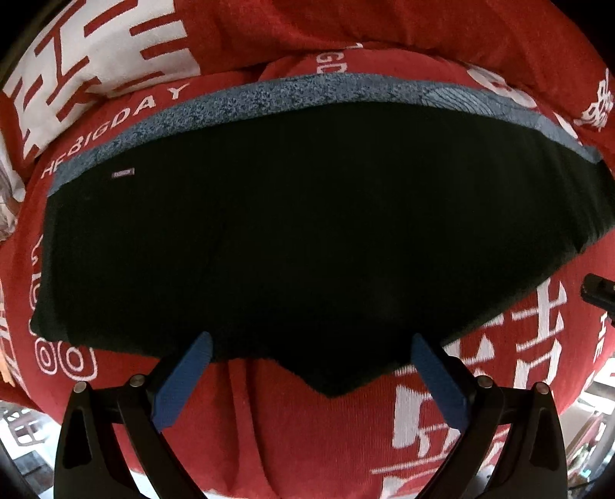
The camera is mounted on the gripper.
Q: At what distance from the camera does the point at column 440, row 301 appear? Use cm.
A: About 12.2 cm
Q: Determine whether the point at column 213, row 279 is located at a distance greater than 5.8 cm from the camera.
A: Yes
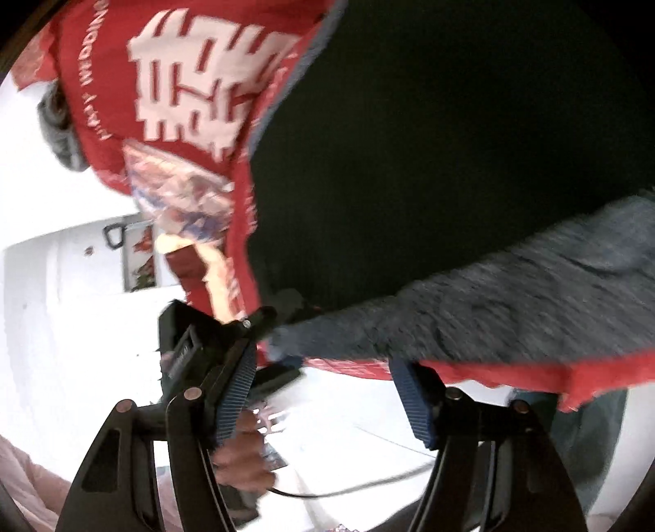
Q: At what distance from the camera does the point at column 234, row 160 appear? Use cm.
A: About 56.5 cm
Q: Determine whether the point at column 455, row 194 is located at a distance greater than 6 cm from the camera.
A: Yes
